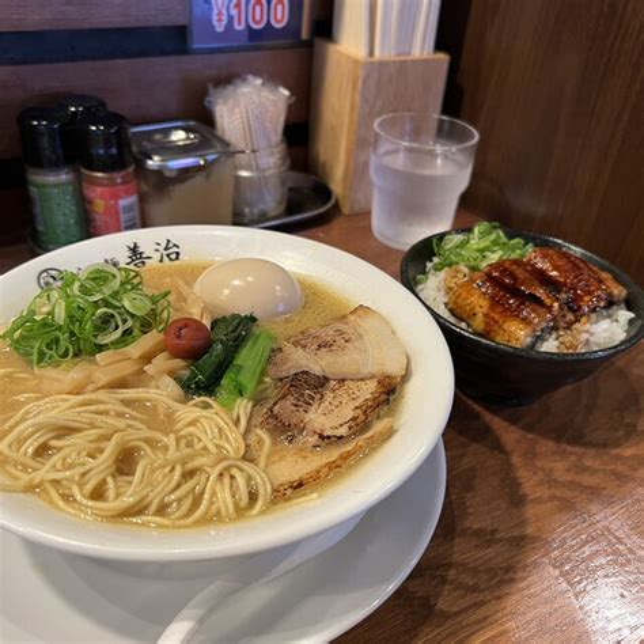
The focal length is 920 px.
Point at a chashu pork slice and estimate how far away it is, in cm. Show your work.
Position in the image: (324, 408)
Opposite edges: (254, 420), (393, 394)
Size in pixels = √((393 − 254)² + (420 − 394)²) = 141 px
Actual size ≈ 7.0 cm
Depth = focal length × actual size ÷ size in pixels = 920 × 7.0 ÷ 141 = 45.7 cm
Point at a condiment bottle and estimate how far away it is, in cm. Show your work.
Position in the image: (52, 178)
Opposite edges: (41, 108), (61, 245)
Size in pixels = √((61 − 41)² + (245 − 108)²) = 138 px
Actual size ≈ 9.1 cm
Depth = focal length × actual size ÷ size in pixels = 920 × 9.1 ÷ 138 = 60.7 cm
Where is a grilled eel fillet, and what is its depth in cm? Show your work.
Position in the image: (531, 295)
Opposite edges: (449, 309), (620, 284)
Size in pixels = √((620 − 449)² + (309 − 284)²) = 173 px
Actual size ≈ 10.1 cm
Depth = focal length × actual size ÷ size in pixels = 920 × 10.1 ÷ 173 = 53.7 cm
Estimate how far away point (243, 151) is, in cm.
66.5
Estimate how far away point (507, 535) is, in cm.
47.7
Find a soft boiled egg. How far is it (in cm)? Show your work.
Position in the image: (249, 288)
Opposite edges: (194, 284), (300, 294)
Size in pixels = √((300 − 194)² + (294 − 284)²) = 106 px
Actual size ≈ 6.1 cm
Depth = focal length × actual size ÷ size in pixels = 920 × 6.1 ÷ 106 = 52.9 cm
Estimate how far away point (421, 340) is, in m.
0.482
